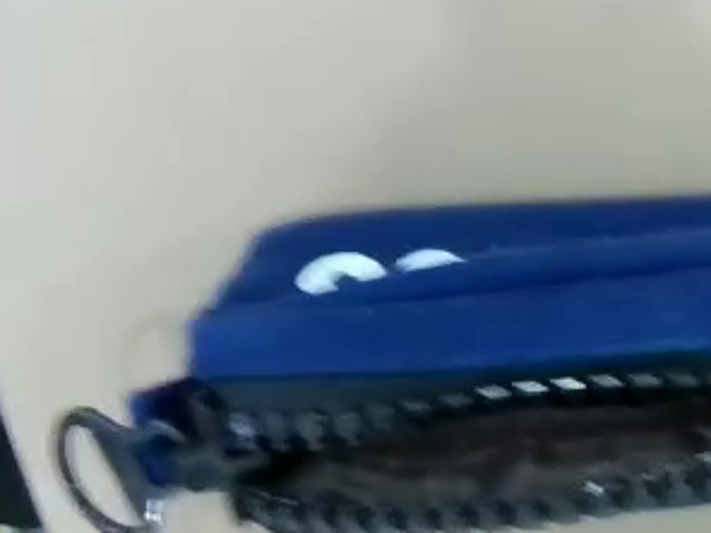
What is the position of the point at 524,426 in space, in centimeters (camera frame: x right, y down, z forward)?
(3.5, 3.3, 17.5)

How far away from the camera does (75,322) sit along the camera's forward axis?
11.77 inches

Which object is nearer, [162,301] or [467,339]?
[467,339]

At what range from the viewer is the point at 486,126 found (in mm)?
252

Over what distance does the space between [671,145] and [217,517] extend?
7.84 inches

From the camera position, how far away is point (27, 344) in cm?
30.6

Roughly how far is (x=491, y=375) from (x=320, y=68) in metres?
0.125

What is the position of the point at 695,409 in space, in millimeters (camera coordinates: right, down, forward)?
(68, 28, 165)

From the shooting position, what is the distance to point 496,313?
0.577ft

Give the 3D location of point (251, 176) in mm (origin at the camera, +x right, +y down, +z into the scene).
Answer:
(-33, -28, 272)

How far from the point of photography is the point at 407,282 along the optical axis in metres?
0.188

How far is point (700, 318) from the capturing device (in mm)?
162

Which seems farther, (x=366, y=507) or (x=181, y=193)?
(x=181, y=193)

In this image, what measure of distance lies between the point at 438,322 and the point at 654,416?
48 mm

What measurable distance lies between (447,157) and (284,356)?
0.314ft

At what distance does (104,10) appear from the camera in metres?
0.274

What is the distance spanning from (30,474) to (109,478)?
0.118 feet

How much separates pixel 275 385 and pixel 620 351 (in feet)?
0.247

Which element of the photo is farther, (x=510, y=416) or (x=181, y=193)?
(x=181, y=193)

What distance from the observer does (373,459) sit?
0.186 meters

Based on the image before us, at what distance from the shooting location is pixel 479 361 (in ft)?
0.573
